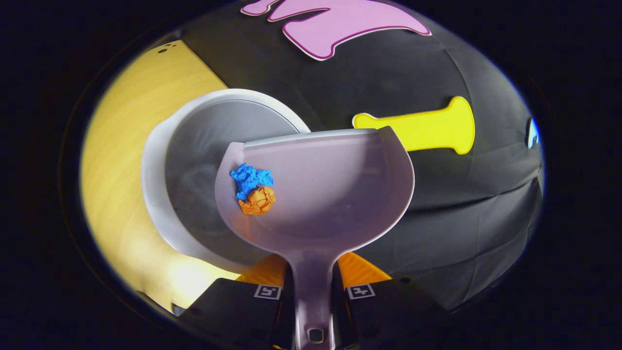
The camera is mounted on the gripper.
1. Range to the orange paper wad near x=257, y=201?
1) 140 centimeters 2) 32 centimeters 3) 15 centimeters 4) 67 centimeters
3)
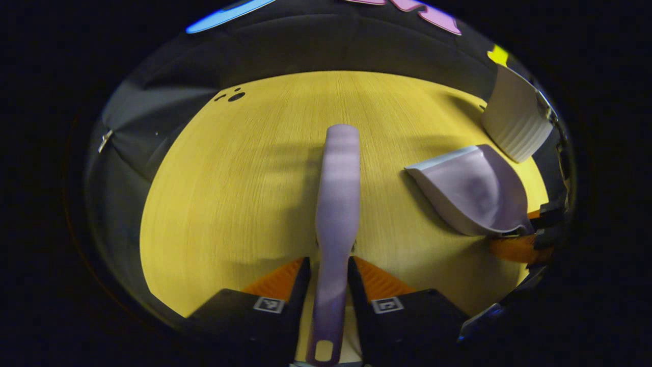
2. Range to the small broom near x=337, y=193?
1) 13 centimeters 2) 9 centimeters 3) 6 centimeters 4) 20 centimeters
1)
